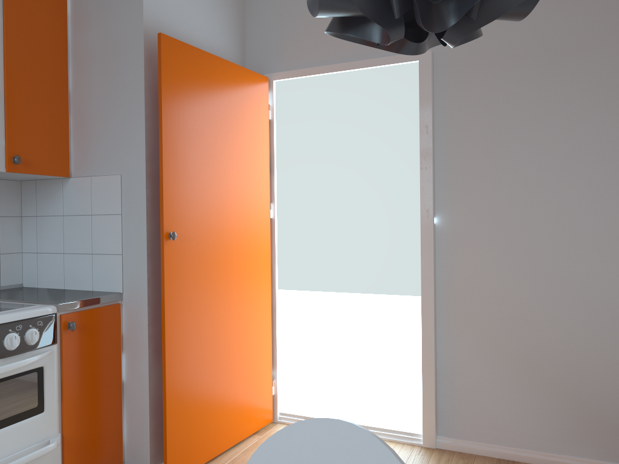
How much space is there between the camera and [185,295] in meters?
2.49

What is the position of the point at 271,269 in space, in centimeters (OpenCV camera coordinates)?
(-13, 26, 316)

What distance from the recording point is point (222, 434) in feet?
8.95

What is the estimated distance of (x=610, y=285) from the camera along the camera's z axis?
2454mm

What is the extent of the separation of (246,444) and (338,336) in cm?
786

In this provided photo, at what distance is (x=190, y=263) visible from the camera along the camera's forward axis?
8.27ft

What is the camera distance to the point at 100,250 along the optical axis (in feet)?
8.35

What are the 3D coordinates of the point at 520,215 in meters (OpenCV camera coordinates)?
(1.11, -0.05, 2.61)

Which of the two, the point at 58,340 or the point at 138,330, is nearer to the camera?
the point at 58,340

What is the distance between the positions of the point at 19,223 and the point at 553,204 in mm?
2659

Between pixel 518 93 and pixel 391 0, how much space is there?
101 inches

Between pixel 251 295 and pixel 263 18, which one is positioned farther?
pixel 263 18

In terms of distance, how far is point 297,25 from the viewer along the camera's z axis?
10.2 feet

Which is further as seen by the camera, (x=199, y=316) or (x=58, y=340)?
(x=199, y=316)

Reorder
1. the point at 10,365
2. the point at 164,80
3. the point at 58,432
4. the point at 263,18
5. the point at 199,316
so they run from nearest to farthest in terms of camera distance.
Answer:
the point at 10,365, the point at 58,432, the point at 164,80, the point at 199,316, the point at 263,18

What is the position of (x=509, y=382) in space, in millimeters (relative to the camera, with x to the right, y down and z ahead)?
(1065, 774, 2643)

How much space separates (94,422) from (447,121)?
2.20m

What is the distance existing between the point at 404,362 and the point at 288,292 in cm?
877

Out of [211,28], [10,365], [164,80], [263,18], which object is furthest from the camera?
[263,18]

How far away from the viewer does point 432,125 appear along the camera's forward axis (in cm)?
276

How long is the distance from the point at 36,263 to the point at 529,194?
8.12 ft

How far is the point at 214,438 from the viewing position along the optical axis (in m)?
2.67

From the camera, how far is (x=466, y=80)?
271 cm
